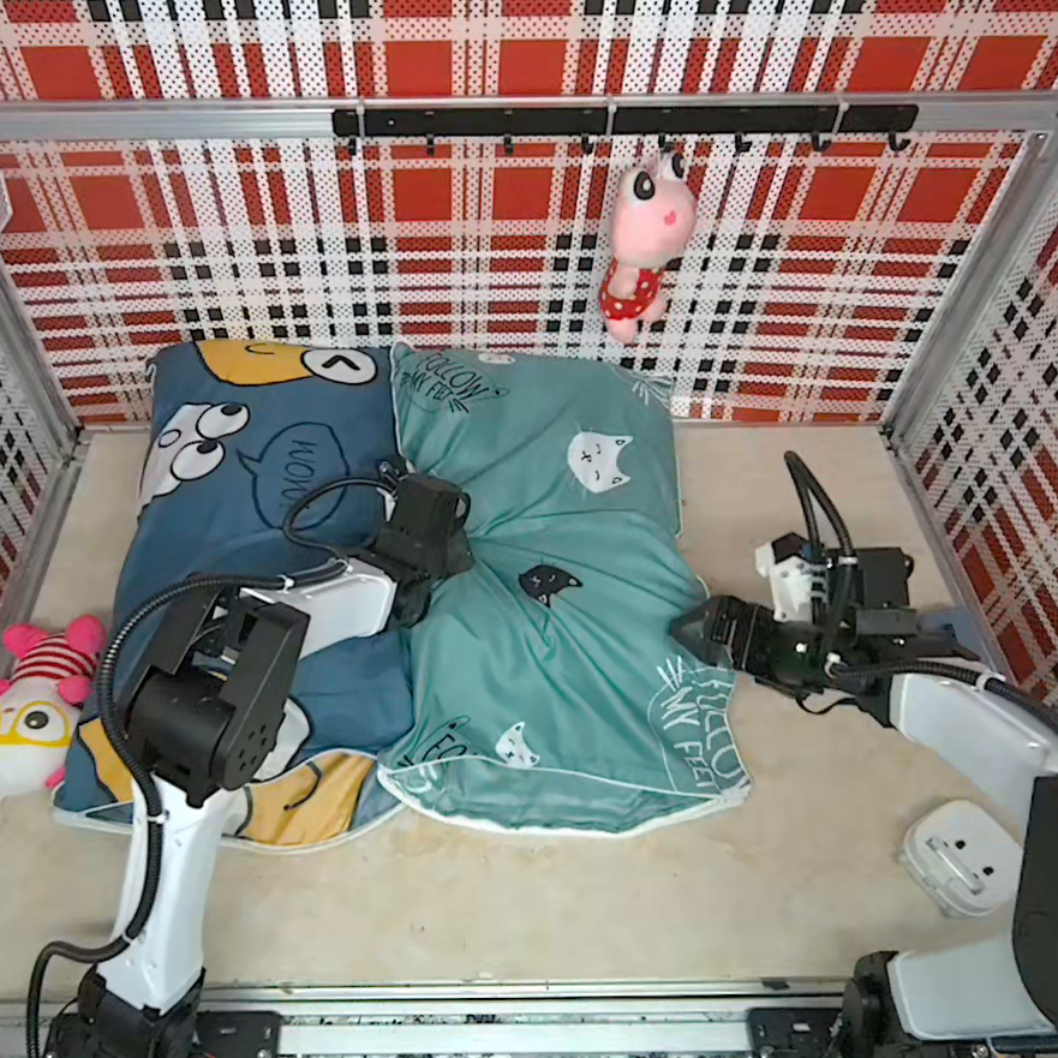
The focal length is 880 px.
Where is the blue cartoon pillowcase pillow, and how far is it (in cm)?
(258, 458), 99.6 cm
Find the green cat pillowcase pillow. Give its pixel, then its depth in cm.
(557, 683), 90.8 cm
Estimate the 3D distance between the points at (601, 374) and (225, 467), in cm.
53.4
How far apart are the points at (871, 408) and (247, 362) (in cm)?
86.8
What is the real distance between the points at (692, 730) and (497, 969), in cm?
29.9
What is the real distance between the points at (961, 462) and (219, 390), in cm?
95.0
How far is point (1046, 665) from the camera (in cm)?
98.1
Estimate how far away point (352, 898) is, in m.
0.843
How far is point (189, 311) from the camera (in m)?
1.142
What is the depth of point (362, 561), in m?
0.786
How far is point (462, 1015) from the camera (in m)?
0.780
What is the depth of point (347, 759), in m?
0.910
